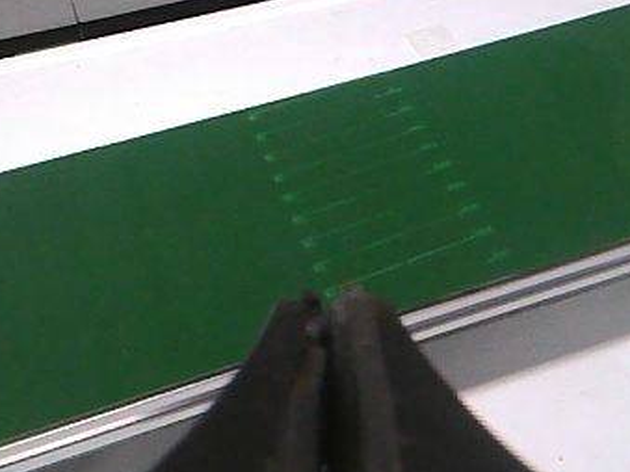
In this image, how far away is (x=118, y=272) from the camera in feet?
1.296

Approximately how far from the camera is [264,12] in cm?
63.2

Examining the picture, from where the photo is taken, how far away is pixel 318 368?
104mm

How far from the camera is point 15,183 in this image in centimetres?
43.6

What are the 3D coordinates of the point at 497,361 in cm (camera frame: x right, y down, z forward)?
(8.5, 5.8, 43.0)

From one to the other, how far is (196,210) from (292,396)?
0.327 m

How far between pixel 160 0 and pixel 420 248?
0.331 meters

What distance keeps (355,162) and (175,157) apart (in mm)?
88

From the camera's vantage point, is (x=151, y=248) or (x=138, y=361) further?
(x=151, y=248)

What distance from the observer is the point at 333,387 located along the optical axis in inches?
4.31

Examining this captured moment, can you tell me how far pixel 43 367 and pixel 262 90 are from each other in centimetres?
26.5

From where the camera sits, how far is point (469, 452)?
0.083m

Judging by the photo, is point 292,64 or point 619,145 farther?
point 292,64

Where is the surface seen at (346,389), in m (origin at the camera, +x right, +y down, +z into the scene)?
(0.004, 0.017, 0.104)

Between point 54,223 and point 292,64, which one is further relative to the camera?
point 292,64

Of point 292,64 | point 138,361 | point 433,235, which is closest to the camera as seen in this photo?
point 138,361

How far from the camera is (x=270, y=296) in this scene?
379 millimetres

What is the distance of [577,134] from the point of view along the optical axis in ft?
1.400

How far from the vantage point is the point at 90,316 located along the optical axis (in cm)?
38.0

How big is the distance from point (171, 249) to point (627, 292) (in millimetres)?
222

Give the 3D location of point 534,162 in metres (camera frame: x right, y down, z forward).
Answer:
(0.101, -0.034, 0.417)

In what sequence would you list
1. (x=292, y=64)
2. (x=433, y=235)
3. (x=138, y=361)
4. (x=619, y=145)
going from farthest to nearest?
(x=292, y=64) > (x=619, y=145) > (x=433, y=235) > (x=138, y=361)

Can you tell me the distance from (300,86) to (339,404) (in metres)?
0.483
